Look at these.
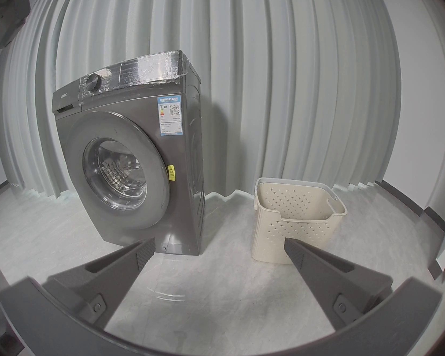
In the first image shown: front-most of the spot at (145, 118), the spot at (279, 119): The spot at (145, 118)
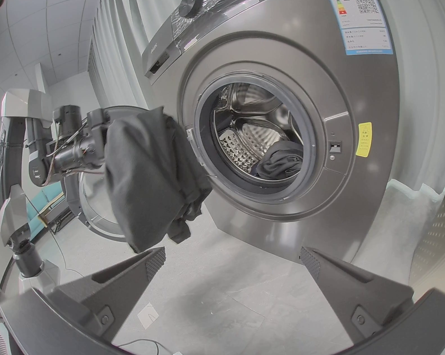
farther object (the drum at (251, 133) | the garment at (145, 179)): The drum
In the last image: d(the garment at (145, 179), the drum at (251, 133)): 56.6 centimeters
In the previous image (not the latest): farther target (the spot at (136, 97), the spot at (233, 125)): The spot at (233, 125)
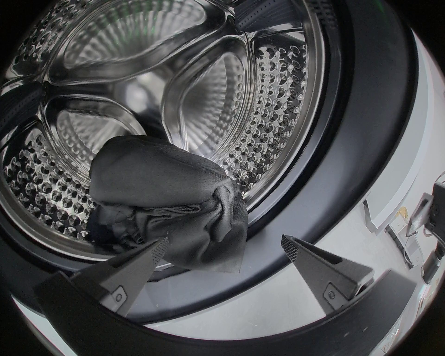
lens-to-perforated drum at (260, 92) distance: 25.0 centimeters
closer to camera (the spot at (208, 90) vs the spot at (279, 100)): The spot at (279, 100)
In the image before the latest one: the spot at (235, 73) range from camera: 24.5 centimeters
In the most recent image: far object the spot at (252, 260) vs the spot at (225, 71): The spot at (225, 71)
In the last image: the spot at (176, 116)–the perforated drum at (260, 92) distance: 20.7 centimeters
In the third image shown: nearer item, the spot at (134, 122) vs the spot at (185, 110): The spot at (134, 122)
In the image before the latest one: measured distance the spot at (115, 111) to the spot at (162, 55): 20.3 centimeters
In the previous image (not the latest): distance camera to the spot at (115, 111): 34.0 centimeters
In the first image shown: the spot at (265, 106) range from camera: 85.4 centimeters
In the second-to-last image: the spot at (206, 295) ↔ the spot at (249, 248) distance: 27.3 centimeters
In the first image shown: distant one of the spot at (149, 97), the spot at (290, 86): The spot at (290, 86)
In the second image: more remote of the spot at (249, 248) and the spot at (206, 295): The spot at (249, 248)
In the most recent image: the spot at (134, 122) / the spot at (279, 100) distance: 29.9 centimeters
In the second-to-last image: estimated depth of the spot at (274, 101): 48.6 centimeters
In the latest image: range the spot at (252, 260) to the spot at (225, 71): 36.6 centimeters
